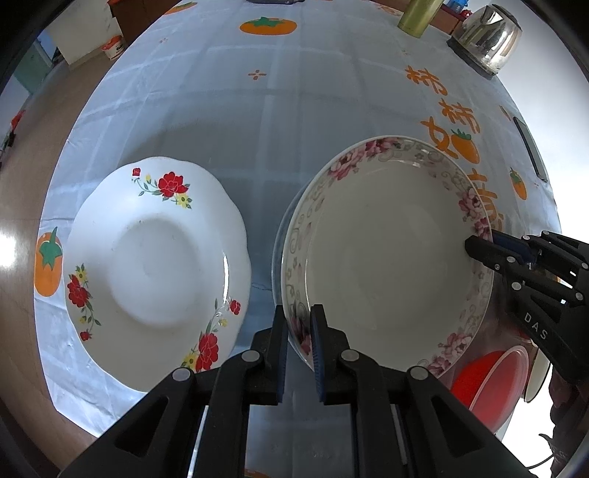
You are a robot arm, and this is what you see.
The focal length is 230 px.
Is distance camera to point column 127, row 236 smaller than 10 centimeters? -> No.
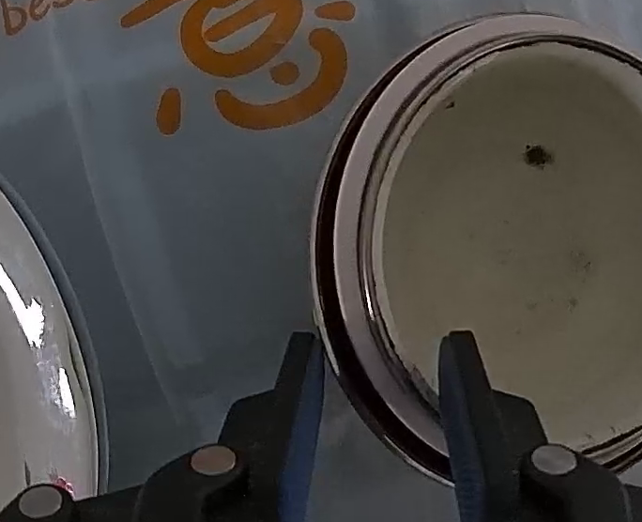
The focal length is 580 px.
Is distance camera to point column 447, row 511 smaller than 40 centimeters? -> Yes.
